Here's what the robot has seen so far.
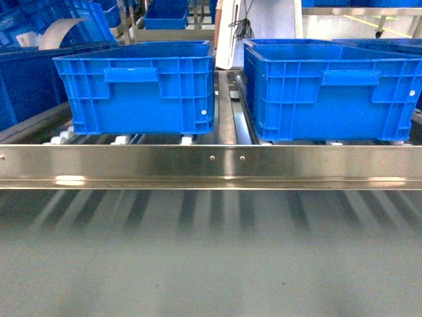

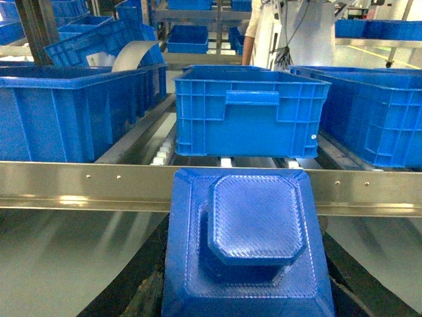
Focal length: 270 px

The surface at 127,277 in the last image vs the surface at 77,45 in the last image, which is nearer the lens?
the surface at 127,277 in the last image
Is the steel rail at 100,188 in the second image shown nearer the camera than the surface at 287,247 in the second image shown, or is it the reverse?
the surface at 287,247 in the second image shown
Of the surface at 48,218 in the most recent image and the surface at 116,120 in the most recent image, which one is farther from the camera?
the surface at 48,218 in the most recent image
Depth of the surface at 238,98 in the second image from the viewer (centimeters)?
around 52.0 cm
